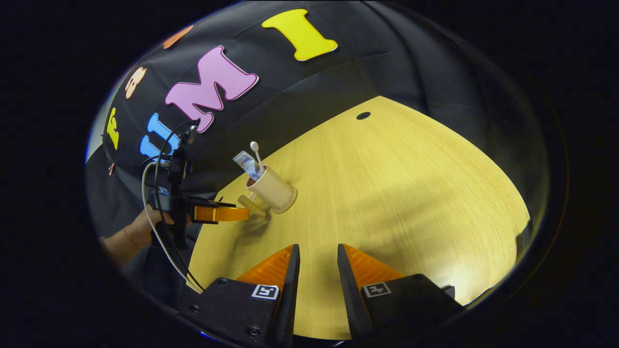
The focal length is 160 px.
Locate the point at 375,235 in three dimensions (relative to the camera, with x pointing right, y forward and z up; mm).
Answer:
(94, 198, -92)

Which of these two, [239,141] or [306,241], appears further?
[239,141]

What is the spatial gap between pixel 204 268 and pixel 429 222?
0.707 meters

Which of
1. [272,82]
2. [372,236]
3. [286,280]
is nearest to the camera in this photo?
[286,280]

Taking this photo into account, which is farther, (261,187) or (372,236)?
(261,187)

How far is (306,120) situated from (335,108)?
13.5cm

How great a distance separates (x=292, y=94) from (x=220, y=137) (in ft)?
1.241

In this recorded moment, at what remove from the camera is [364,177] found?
289 mm

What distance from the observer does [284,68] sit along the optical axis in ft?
1.360

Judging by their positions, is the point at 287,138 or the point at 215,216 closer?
the point at 215,216

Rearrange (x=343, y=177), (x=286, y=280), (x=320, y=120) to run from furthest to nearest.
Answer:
1. (x=320, y=120)
2. (x=343, y=177)
3. (x=286, y=280)

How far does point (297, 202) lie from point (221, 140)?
1.678 ft

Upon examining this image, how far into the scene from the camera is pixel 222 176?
77.6cm

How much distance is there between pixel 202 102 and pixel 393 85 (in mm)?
794

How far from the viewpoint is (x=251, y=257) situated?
1.025 ft

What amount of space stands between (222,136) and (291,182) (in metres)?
0.432

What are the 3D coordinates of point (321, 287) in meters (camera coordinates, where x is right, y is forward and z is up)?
(0.017, 0.178, -0.185)

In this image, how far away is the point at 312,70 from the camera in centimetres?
43.6

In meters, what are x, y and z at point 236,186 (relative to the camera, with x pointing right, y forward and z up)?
(-0.378, 0.730, -0.045)

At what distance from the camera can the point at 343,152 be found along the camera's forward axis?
1.276 ft

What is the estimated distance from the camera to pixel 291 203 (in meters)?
0.365

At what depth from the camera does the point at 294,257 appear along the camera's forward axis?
0.119 metres

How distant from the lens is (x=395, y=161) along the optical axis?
0.265m
